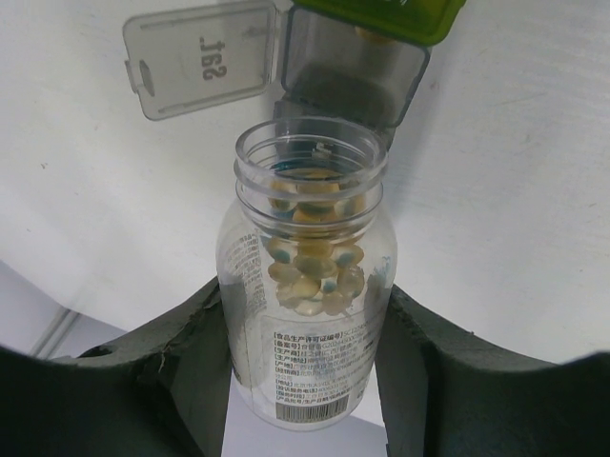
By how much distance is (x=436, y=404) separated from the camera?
68 millimetres

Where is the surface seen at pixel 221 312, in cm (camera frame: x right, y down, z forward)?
(-2.5, 2.4, 11.1)

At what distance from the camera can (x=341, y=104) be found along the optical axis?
11.5 cm

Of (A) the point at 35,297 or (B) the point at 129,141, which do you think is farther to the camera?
(A) the point at 35,297

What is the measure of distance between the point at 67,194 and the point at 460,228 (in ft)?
0.935

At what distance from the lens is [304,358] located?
10.3cm

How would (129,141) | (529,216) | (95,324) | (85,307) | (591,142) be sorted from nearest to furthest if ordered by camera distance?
(591,142), (529,216), (129,141), (85,307), (95,324)

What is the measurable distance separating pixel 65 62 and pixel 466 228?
19.9cm

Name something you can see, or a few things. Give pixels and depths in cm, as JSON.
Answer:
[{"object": "containers", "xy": [348, 70], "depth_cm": 10.6}, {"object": "pill bottle", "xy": [307, 372], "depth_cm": 10.6}]

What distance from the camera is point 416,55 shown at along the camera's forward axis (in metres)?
0.094

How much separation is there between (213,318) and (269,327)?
0.016 m

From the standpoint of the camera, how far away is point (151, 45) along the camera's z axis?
85 millimetres

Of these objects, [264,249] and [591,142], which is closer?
[264,249]

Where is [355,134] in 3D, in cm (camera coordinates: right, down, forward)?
(1.3, -2.6, 10.0)

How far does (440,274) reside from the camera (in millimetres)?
203

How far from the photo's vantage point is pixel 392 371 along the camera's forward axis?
10.3cm

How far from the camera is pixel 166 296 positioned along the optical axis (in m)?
0.419

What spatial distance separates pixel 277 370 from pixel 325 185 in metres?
0.057
